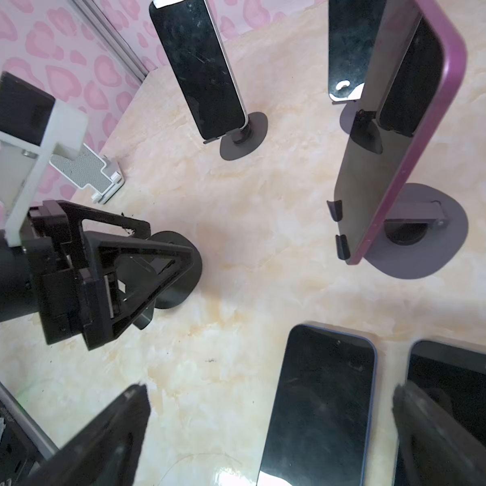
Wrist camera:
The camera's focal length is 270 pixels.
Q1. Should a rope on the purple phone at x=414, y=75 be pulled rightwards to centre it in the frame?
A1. no

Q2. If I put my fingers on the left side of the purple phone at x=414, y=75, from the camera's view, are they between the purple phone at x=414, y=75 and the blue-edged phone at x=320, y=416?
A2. yes

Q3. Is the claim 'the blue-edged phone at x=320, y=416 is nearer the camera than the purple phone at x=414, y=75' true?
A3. no

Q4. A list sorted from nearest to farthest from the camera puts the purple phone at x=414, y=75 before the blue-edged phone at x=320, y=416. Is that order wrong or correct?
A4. correct

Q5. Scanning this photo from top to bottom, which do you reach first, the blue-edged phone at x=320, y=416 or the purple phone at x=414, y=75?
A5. the purple phone

